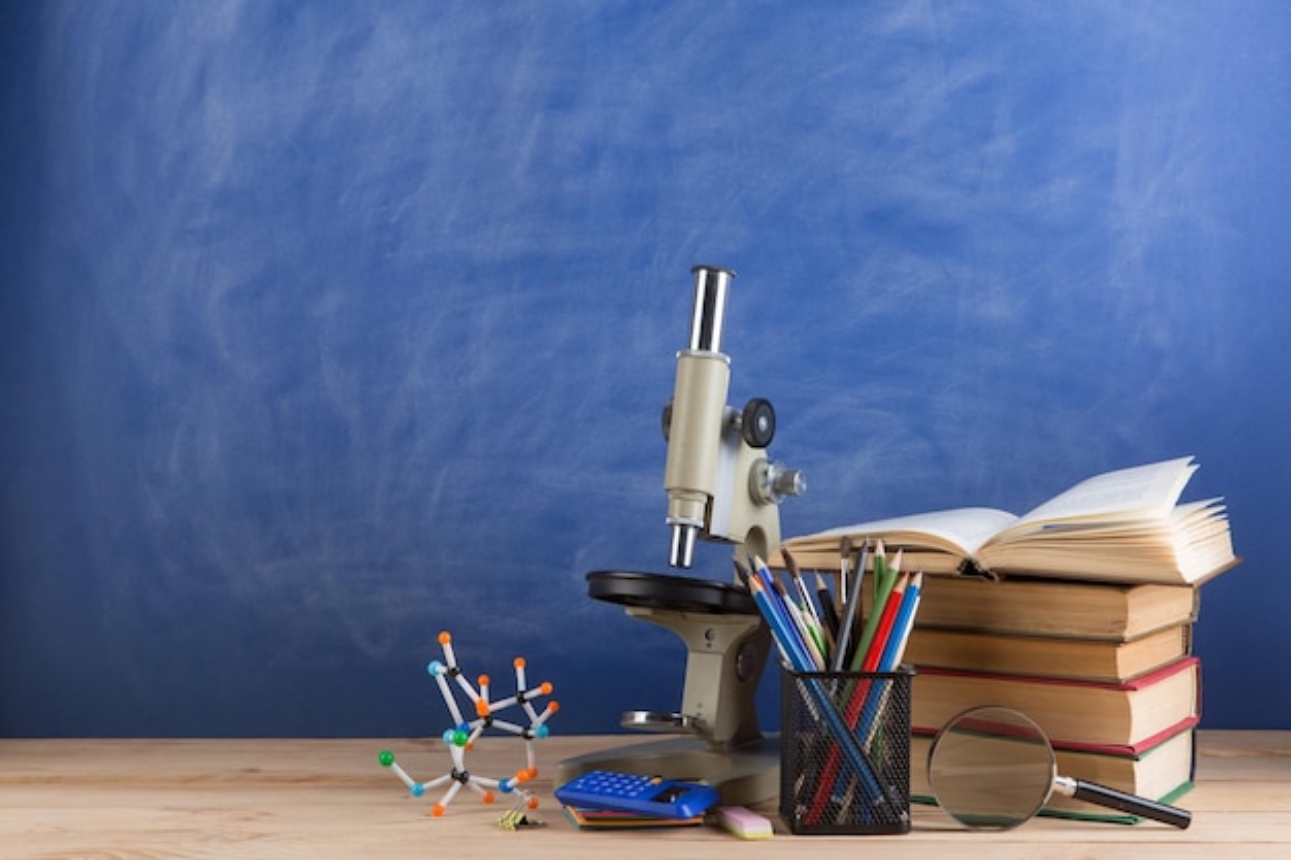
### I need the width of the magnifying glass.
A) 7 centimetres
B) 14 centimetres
A) 7 centimetres

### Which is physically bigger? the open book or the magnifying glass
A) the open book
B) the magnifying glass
A) the open book

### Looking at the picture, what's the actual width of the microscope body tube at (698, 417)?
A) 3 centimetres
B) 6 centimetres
A) 3 centimetres

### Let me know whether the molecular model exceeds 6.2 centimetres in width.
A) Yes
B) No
A) Yes

